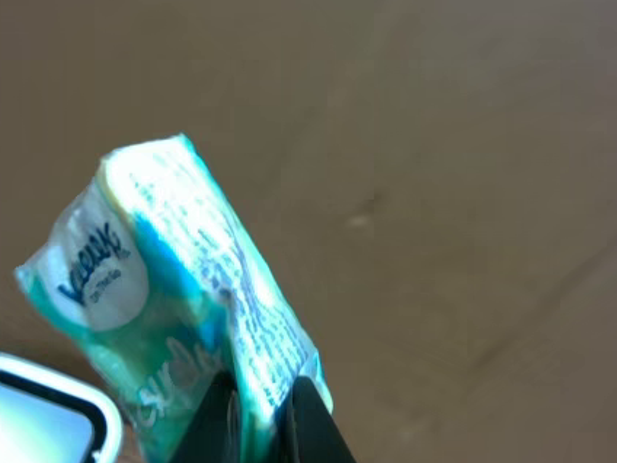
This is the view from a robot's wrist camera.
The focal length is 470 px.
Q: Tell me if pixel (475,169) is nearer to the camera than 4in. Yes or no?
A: No
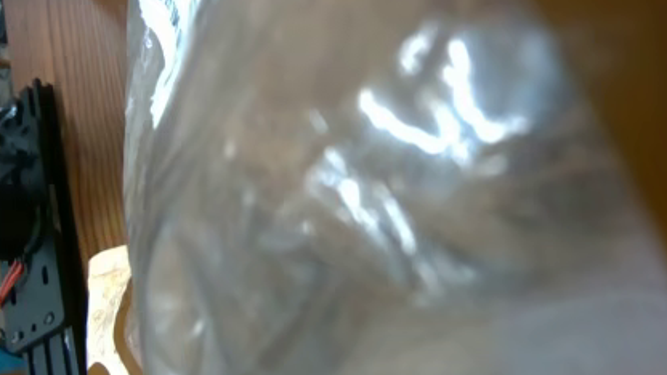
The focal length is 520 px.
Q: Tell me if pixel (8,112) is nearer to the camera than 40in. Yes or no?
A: Yes
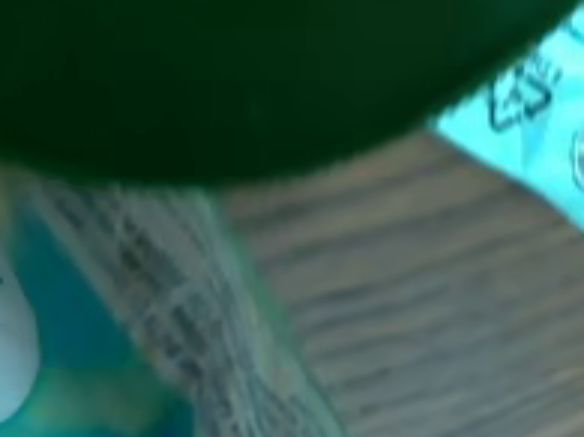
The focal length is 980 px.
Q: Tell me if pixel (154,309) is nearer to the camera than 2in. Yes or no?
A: No
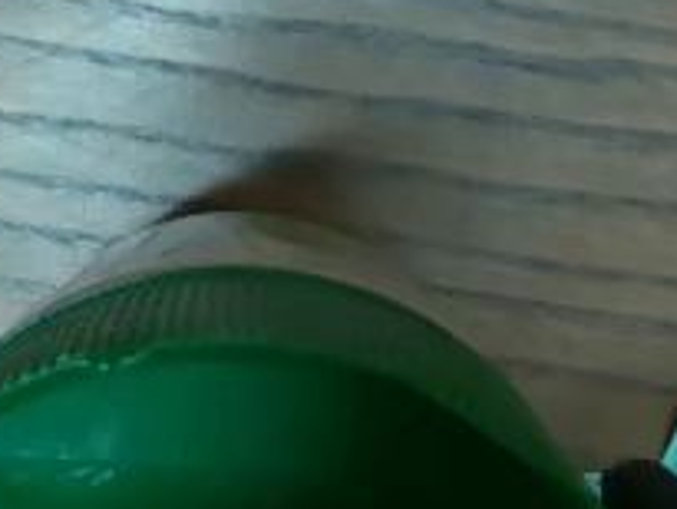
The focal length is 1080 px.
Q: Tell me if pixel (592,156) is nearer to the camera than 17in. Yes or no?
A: Yes
